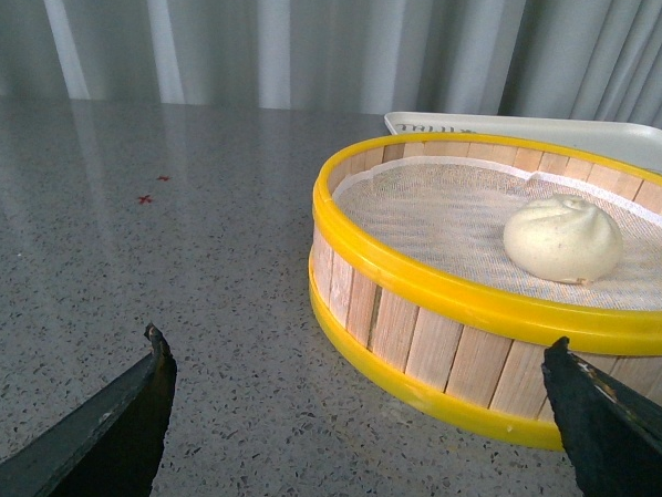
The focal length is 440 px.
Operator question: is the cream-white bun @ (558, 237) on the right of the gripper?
yes
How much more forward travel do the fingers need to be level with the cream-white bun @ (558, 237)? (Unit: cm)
About 12.8 cm, forward only.
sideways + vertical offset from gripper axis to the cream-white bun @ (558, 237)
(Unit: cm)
Move 11.7 cm to the right and 3.0 cm down.
